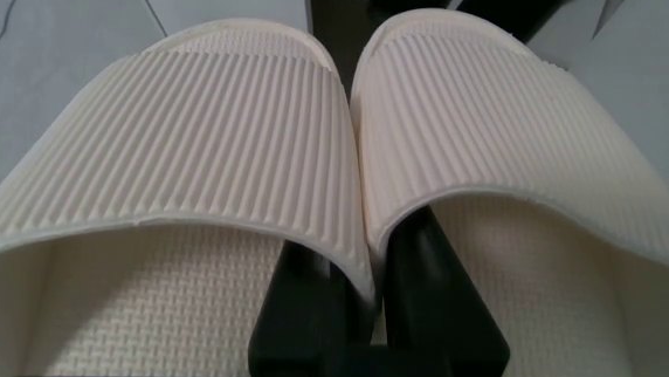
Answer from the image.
I want to know how far the spot at (135, 38) is from the camera. -> Approx. 98.6cm.
How far away from the viewer does the spot at (1, 48) sit? -> Approx. 101.8cm.
distance from camera to the spot at (60, 95)? -> Approx. 94.0cm.
Depth of the spot at (129, 16) from the viewer? -> Approx. 101.1cm.
The spot at (60, 95) to the spot at (101, 6), how far? -> Approx. 28.6cm.
Tell me the distance between the camera and the spot at (101, 6). -> Approx. 103.0cm.
